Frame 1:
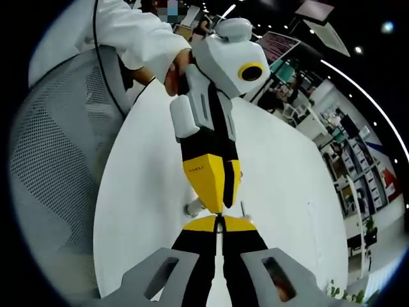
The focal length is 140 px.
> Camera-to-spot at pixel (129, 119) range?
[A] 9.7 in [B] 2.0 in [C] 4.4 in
A
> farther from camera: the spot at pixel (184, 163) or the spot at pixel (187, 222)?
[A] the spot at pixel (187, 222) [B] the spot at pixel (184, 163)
A
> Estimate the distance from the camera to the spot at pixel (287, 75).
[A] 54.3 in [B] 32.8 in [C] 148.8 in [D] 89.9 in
A
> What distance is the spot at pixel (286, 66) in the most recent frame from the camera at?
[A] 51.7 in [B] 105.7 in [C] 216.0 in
A
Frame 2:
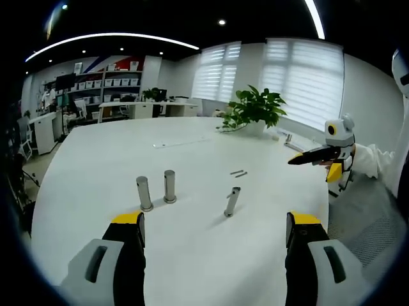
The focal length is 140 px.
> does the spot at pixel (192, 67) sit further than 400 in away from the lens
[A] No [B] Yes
A
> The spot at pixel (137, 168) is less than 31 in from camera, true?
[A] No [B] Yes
B
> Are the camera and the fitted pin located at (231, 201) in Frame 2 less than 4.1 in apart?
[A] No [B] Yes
A
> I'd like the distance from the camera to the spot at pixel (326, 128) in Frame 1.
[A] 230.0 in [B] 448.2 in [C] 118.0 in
C
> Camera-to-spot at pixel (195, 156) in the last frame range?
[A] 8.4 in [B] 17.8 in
B
